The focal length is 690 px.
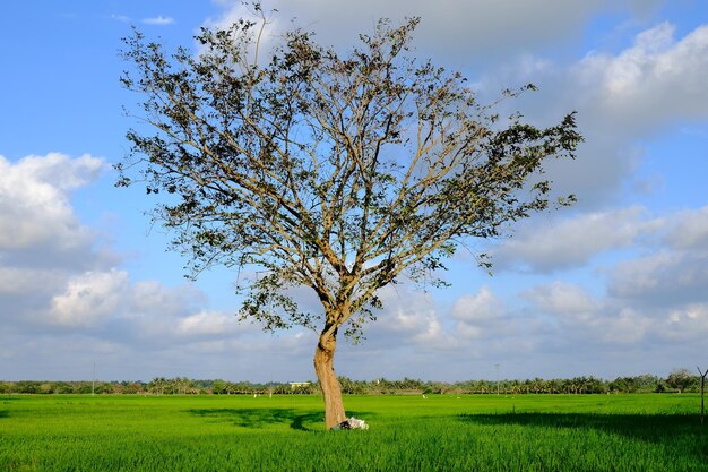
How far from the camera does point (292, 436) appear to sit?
22.5 m

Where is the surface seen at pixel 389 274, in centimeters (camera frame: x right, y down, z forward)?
(154, 166, 2958)

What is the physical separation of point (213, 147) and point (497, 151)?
12.6 metres

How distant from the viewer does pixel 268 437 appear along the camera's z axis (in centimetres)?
2278

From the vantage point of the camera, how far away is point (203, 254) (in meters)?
29.4

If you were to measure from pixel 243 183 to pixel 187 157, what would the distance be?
286cm

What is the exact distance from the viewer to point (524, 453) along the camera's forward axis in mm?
15977

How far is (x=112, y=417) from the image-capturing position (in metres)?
50.8

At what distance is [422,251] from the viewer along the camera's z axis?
29.5 m

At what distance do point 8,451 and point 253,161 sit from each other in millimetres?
14593

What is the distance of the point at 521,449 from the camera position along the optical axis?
16.7 metres

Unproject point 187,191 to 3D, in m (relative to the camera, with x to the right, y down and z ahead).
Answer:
(-7.43, -1.97, 30.58)

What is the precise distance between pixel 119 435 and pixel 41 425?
13840mm

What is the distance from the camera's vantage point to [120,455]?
56.5 ft

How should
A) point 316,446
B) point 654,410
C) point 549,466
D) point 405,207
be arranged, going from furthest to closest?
1. point 654,410
2. point 405,207
3. point 316,446
4. point 549,466

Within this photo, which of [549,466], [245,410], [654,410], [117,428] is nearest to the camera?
[549,466]

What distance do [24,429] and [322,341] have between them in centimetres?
1847

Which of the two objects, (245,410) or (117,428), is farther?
(245,410)

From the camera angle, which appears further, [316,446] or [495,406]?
[495,406]

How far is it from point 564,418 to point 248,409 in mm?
37817

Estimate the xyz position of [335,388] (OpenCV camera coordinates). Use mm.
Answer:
(-799, 6540, 29391)

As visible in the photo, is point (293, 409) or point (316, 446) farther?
point (293, 409)

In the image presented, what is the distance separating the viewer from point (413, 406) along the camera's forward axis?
72.6m
